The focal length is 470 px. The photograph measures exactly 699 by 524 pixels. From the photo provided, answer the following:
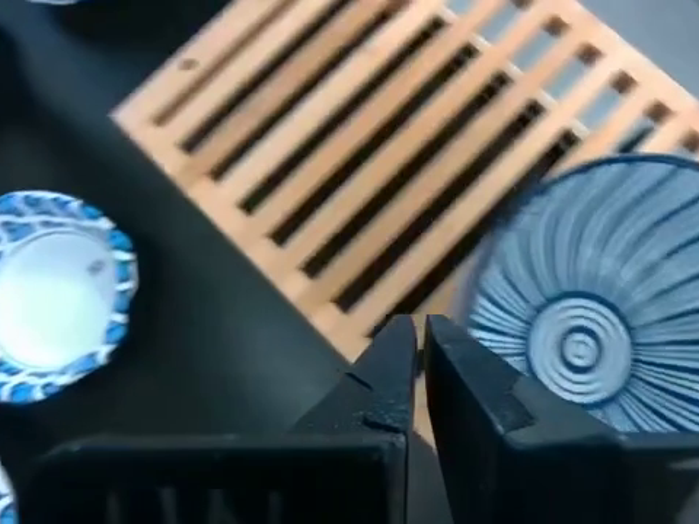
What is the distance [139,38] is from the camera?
1.651 feet

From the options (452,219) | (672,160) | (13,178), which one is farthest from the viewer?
(13,178)

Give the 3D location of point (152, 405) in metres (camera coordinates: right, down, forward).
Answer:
(-0.178, 0.130, 0.442)

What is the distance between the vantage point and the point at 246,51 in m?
0.295

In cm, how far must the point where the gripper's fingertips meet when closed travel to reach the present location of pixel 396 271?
15.9

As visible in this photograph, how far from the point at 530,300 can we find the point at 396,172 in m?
0.138

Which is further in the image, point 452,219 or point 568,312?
point 452,219

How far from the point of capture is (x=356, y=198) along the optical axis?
0.908 feet

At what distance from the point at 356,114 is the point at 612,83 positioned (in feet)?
0.518

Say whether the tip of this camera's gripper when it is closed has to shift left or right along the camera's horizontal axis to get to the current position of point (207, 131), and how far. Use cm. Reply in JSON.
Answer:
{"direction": "left", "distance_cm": 10.6}

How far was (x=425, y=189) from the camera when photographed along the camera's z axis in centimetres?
27.2

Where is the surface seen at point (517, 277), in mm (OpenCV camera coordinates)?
(60, 5, 164)

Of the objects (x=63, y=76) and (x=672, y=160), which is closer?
(x=672, y=160)

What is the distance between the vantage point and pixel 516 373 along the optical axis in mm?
74

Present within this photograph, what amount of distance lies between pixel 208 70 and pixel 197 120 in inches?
1.33

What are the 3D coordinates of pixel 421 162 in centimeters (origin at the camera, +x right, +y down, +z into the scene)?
(4.4, -6.0, 28.1)

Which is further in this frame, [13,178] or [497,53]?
[13,178]

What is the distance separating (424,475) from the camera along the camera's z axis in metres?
0.406

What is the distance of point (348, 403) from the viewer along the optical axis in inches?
2.61

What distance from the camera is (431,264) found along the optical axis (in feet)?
0.872

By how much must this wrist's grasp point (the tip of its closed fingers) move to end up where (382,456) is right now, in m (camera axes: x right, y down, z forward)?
(-0.016, -0.004, -0.073)

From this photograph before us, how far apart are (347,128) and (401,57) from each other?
0.059 metres

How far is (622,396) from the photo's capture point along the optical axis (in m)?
0.163

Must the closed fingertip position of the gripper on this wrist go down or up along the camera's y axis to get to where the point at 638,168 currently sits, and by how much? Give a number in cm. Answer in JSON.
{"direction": "up", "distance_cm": 4.8}

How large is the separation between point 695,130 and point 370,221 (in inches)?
7.79

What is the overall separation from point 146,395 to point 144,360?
0.103 ft

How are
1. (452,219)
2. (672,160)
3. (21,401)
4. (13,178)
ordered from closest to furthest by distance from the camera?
(672,160) < (452,219) < (21,401) < (13,178)
